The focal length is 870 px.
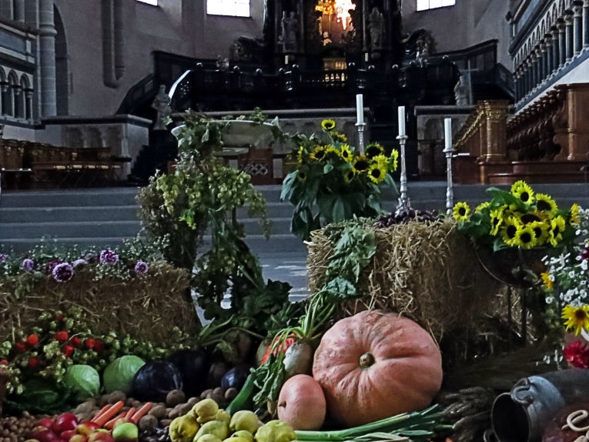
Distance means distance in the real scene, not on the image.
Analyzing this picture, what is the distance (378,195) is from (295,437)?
187 cm

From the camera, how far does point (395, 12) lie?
27751mm

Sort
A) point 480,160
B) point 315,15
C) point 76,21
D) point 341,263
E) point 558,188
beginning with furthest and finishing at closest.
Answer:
1. point 315,15
2. point 76,21
3. point 480,160
4. point 558,188
5. point 341,263

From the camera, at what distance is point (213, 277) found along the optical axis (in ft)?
16.0

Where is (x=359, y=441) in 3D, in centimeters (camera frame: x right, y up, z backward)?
(25, -85, -335)

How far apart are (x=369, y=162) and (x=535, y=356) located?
1.42m

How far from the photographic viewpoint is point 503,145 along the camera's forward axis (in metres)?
11.1

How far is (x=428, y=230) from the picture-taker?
3.84 metres

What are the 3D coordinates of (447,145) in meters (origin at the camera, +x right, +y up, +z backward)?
(0.87, 0.42, -4.89)

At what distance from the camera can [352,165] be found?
4676 millimetres

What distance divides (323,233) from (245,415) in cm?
104

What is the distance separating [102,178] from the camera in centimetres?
1694

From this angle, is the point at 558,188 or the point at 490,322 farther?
the point at 558,188

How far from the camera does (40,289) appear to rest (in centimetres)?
437

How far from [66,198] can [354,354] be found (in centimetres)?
771

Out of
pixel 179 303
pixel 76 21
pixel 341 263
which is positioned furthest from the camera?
pixel 76 21

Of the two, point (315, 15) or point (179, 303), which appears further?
point (315, 15)

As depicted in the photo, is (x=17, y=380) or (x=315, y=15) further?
(x=315, y=15)

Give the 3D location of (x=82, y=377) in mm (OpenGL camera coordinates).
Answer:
(-996, -738, -4141)

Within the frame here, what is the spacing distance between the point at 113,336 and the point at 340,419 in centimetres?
137

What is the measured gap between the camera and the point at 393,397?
3533 millimetres

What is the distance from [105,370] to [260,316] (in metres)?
0.85

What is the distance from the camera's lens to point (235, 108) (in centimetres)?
2373
